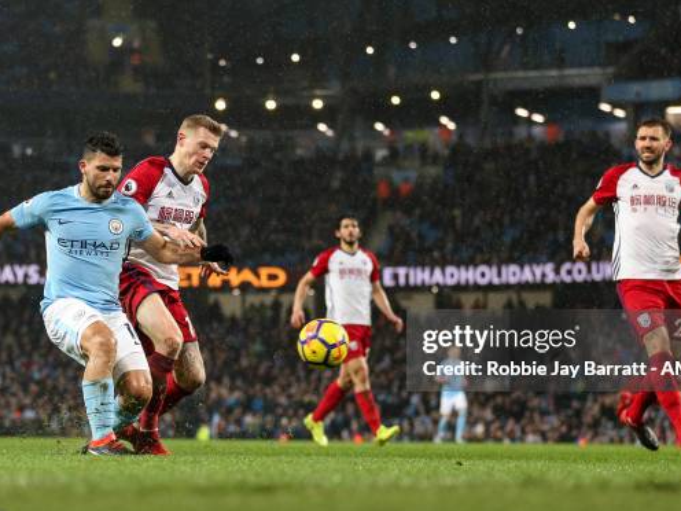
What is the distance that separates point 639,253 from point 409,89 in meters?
30.1

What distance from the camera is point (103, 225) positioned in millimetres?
7907

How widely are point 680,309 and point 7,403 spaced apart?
78.9 ft

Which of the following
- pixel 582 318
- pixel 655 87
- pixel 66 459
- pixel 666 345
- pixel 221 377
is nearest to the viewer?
pixel 66 459

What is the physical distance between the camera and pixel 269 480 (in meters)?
5.28

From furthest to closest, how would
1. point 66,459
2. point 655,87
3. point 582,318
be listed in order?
point 655,87
point 582,318
point 66,459

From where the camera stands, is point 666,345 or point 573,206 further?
point 573,206

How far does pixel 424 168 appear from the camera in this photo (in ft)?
121

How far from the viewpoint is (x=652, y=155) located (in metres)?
10.0

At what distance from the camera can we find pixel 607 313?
28218mm

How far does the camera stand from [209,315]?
3425 centimetres

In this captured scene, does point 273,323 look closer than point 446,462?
No

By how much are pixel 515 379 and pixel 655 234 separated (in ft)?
45.8

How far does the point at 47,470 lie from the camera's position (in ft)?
19.8

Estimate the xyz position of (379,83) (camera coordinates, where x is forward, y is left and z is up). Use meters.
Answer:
(39.52, -1.24, 5.44)

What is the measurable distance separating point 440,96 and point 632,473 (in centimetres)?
3412

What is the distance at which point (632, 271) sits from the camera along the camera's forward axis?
10.1 m

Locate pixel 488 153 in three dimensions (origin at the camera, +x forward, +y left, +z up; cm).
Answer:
(3616, -426, 296)

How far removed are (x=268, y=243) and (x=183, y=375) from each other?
25.8m

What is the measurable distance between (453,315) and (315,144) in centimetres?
1117

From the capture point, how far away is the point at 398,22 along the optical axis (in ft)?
127

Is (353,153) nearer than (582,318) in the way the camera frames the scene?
No

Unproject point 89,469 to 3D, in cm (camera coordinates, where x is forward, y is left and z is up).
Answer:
(606, 122, -104)
